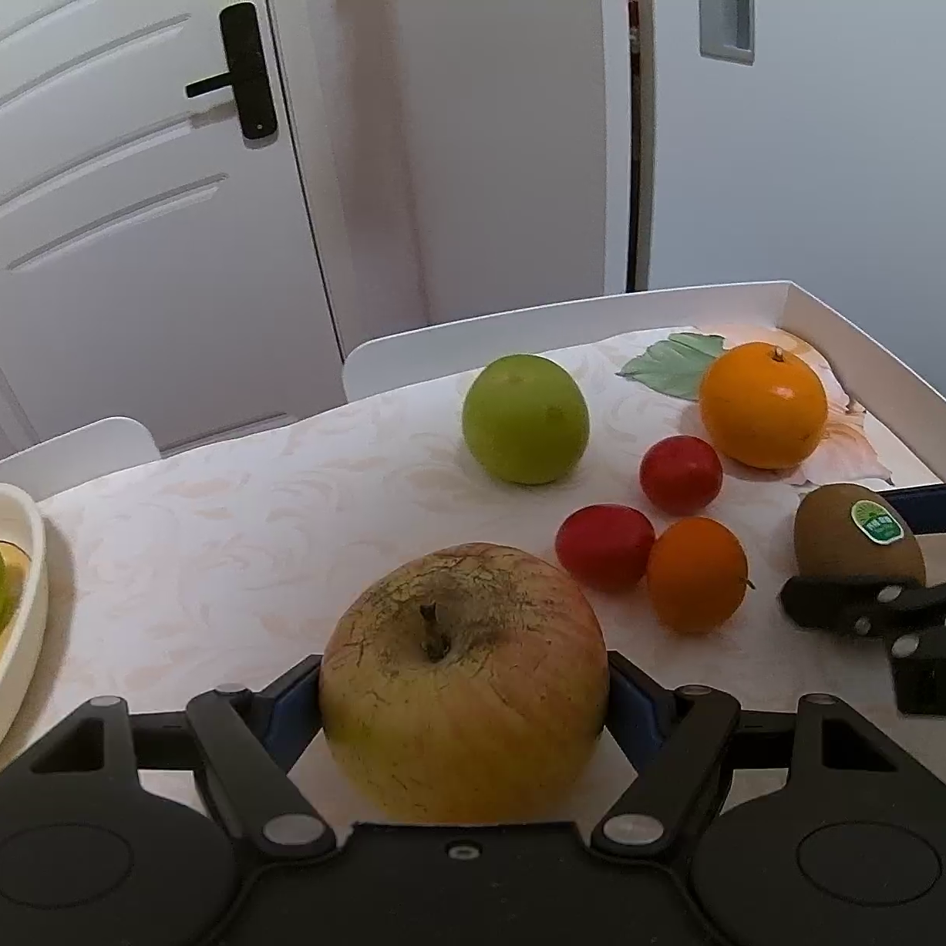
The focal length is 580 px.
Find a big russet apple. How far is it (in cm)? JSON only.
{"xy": [465, 687], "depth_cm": 10.9}
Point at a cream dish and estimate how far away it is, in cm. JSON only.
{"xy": [21, 617], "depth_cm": 16.9}
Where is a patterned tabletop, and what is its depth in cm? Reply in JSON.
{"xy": [226, 540], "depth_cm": 23.1}
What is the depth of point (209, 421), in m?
1.193
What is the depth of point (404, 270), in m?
1.072
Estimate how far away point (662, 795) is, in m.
0.067
